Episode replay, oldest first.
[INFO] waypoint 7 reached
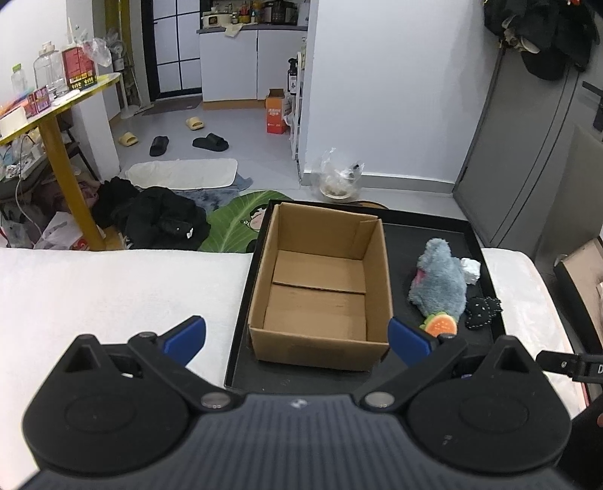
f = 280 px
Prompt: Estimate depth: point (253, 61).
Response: approximately 186.0 cm

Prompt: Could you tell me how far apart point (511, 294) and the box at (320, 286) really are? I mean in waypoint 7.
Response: approximately 36.6 cm

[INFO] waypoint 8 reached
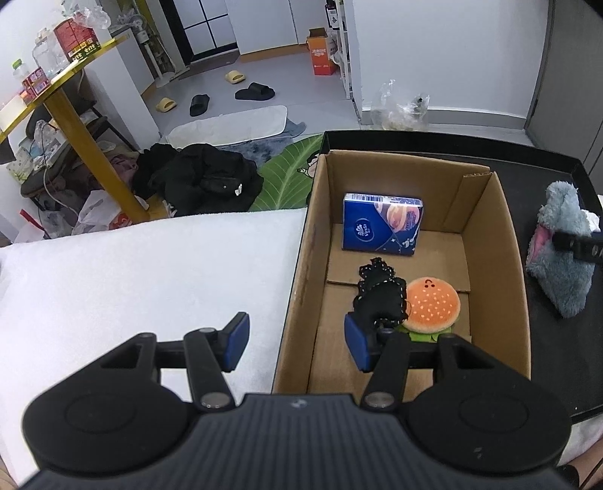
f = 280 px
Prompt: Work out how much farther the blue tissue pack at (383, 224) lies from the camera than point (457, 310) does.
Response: approximately 4.2 cm

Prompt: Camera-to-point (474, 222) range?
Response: approximately 22.4 cm

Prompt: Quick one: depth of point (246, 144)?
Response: approximately 117.3 cm

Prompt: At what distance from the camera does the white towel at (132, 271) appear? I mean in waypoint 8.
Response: approximately 31.9 cm

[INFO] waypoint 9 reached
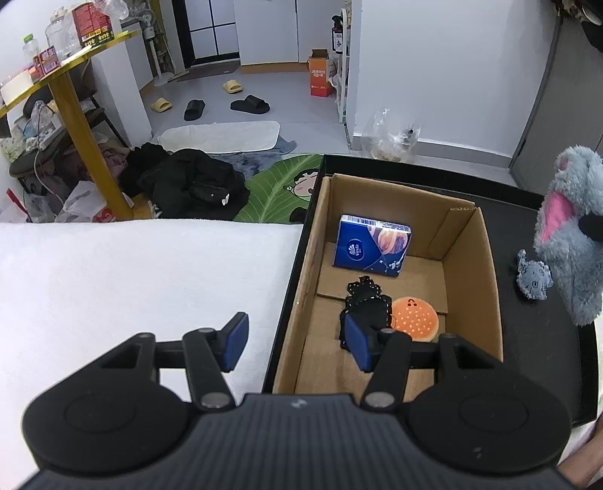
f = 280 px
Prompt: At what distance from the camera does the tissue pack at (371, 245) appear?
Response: approximately 26.3 cm

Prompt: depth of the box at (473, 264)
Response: approximately 21.8 cm

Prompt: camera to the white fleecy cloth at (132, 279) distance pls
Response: approximately 30.3 cm

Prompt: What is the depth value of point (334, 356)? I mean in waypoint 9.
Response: approximately 23.9 cm

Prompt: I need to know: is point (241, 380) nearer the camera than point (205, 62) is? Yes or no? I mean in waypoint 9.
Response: yes

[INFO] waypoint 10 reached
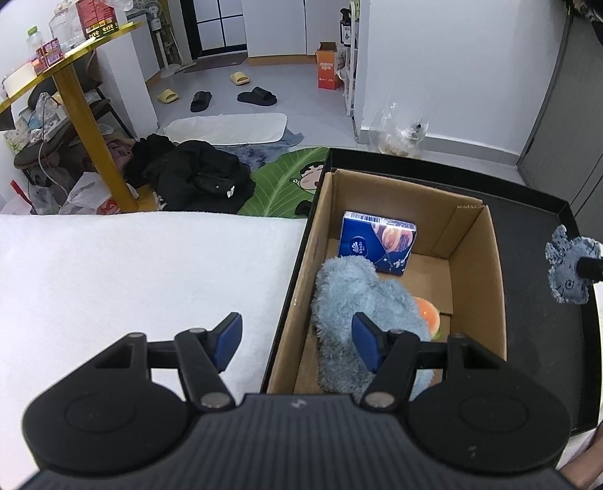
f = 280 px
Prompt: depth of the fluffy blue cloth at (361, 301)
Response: approximately 18.4 cm

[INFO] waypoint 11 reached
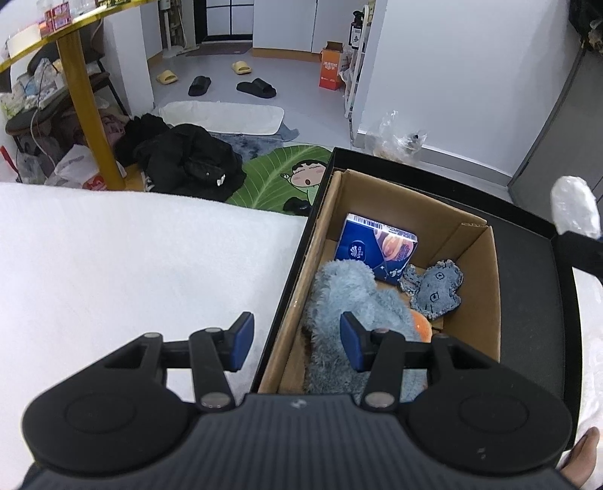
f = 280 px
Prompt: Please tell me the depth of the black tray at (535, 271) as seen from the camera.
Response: approximately 29.7 cm

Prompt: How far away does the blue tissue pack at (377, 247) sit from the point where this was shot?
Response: approximately 24.8 cm

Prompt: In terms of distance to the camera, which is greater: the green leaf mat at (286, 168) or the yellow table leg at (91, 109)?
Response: the green leaf mat

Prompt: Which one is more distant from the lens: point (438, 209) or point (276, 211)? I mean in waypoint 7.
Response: point (438, 209)

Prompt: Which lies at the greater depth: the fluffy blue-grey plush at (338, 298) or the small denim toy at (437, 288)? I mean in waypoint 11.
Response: the small denim toy

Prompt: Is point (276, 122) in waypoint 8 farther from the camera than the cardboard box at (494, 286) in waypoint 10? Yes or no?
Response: yes

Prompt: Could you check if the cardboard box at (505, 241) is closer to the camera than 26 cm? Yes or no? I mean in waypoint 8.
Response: yes

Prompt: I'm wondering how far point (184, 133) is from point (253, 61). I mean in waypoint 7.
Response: approximately 82.2 cm

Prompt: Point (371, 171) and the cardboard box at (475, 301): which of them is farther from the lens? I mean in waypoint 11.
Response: point (371, 171)

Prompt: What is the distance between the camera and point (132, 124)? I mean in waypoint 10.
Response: approximately 114.1 cm

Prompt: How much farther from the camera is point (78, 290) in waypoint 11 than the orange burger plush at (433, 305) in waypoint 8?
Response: 4.7 cm

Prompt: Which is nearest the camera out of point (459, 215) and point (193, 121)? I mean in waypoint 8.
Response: point (459, 215)

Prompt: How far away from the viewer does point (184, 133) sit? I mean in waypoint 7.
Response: approximately 178.1 cm

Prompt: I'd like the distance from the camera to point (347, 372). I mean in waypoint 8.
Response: approximately 21.2 cm

